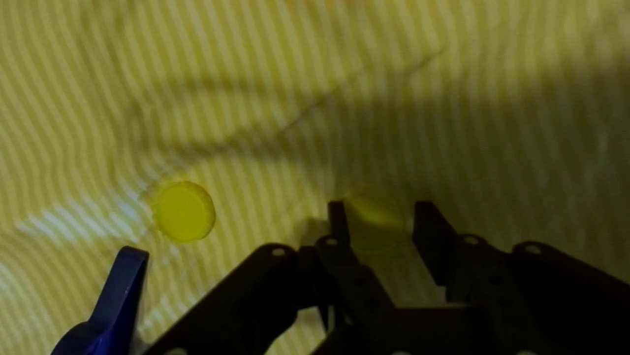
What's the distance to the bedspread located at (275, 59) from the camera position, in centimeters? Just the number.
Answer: 16.2
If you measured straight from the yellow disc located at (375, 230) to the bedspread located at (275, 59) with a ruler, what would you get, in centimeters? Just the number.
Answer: 9.0
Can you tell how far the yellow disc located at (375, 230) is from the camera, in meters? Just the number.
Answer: 0.168
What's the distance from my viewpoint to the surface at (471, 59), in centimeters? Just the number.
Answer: 14.7
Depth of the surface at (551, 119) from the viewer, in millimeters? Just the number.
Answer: 144
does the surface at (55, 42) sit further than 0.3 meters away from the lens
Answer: no
